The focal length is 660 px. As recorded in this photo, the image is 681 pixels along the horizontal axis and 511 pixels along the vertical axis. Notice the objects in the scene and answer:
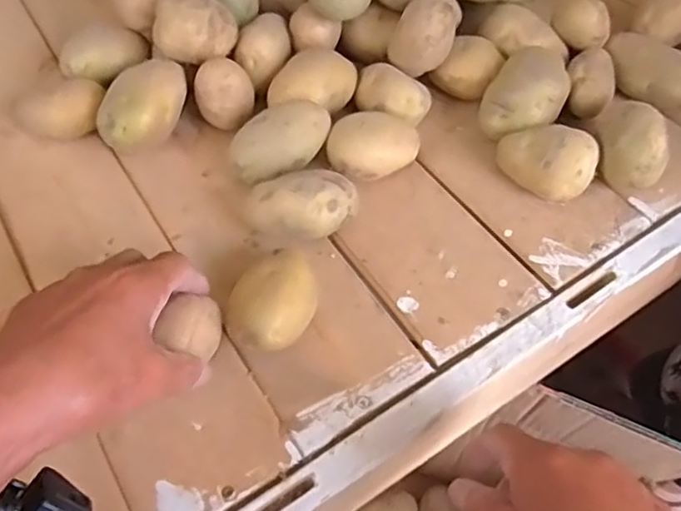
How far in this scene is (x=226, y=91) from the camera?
0.52m

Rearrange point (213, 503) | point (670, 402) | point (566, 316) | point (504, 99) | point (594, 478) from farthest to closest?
point (670, 402), point (504, 99), point (566, 316), point (213, 503), point (594, 478)

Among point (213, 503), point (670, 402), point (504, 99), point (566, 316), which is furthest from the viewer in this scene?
point (670, 402)

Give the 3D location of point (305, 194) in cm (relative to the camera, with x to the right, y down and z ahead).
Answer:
(-2.4, -4.2, 45.5)

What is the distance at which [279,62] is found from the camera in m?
0.55

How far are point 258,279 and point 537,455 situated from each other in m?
0.19

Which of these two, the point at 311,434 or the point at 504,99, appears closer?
the point at 311,434

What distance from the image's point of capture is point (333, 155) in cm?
50.1

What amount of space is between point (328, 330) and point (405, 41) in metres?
0.24

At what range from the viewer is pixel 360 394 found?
0.42 meters

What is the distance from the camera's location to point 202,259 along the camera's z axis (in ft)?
1.59

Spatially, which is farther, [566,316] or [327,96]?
[327,96]

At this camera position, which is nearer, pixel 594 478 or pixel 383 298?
pixel 594 478

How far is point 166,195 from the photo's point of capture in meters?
0.51

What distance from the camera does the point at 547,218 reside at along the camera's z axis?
49.5 centimetres

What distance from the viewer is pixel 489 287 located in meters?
0.46

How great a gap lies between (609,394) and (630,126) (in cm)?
49.3

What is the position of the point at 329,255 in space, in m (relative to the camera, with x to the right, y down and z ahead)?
(-0.008, 0.000, 0.475)

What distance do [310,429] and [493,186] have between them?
0.776ft

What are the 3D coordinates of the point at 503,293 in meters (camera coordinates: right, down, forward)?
(0.112, 0.026, 0.458)

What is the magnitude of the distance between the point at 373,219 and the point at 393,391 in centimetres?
13.5

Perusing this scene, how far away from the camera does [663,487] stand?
0.76 meters

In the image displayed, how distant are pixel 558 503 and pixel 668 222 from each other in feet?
0.91
